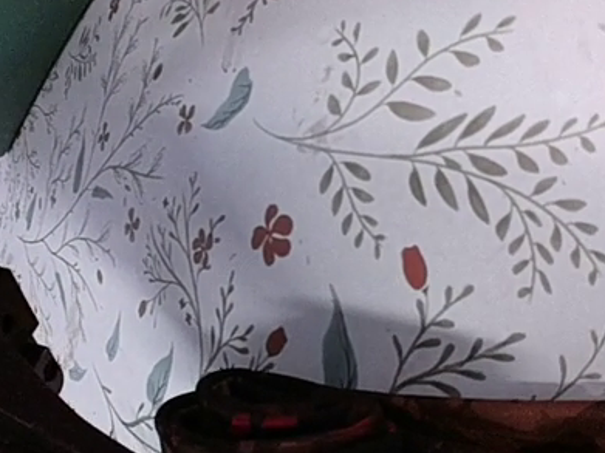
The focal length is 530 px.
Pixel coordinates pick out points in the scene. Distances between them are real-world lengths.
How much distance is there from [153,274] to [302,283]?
0.084 meters

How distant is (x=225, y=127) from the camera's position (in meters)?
0.168

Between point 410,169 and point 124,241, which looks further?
point 124,241

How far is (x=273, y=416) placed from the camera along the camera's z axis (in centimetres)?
9.7

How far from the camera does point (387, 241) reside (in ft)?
0.381

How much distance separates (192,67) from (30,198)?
9.31 inches

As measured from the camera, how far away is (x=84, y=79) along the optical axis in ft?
0.939

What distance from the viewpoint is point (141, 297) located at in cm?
20.3

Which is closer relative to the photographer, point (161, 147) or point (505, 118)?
point (505, 118)

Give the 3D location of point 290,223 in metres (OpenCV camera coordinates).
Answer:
(-0.003, -0.001, 0.141)

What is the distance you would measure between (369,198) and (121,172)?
144mm

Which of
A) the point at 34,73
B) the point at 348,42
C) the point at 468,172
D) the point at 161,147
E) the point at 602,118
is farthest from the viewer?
the point at 34,73

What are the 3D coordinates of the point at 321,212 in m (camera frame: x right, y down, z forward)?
(0.005, -0.003, 0.132)

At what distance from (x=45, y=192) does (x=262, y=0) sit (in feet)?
0.759

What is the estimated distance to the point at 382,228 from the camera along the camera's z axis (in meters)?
0.118

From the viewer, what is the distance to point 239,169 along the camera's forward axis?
0.526ft

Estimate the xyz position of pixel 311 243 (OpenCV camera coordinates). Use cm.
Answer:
(0.2, 0.4, 13.4)

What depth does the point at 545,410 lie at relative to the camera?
8.2 centimetres

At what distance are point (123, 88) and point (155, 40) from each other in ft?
0.112

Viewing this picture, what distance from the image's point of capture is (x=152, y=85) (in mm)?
213

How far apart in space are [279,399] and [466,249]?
52 mm

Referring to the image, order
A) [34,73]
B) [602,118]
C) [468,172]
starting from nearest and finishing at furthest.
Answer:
[602,118]
[468,172]
[34,73]

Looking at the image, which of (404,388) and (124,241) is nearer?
(404,388)
